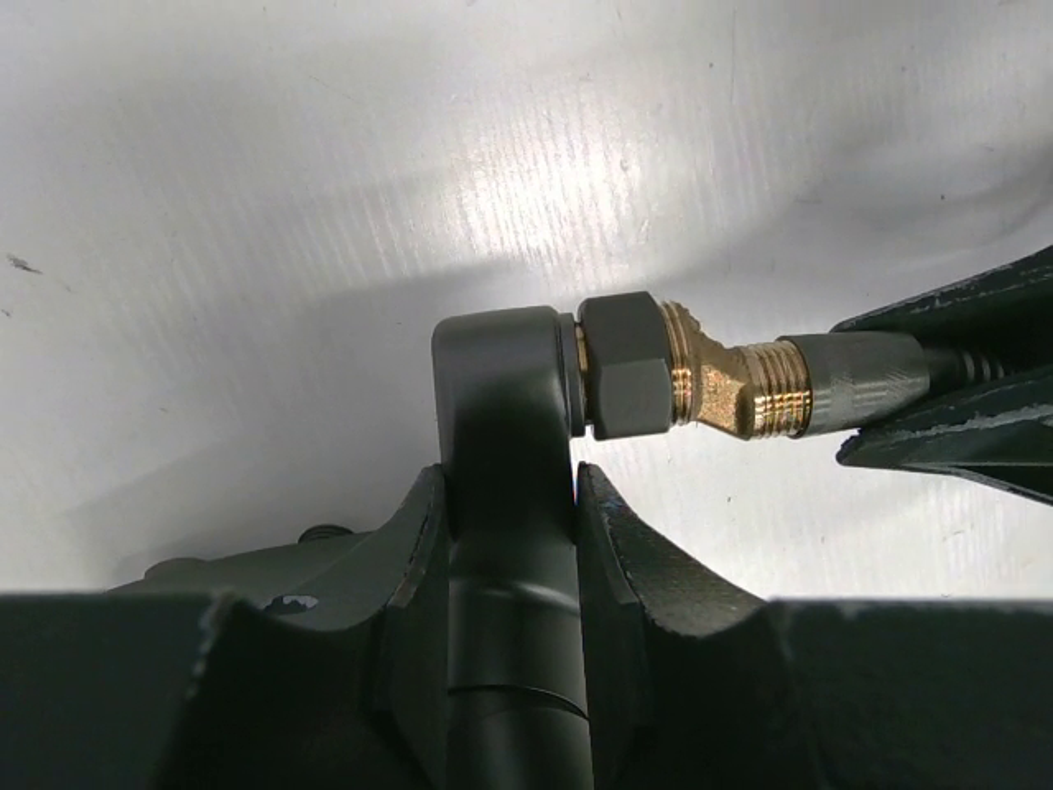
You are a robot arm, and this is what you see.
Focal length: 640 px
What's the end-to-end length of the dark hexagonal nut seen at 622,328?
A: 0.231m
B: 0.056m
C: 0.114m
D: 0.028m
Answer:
D
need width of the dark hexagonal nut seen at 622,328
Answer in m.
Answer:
0.016m
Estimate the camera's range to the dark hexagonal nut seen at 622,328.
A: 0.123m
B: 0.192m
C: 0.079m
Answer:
A
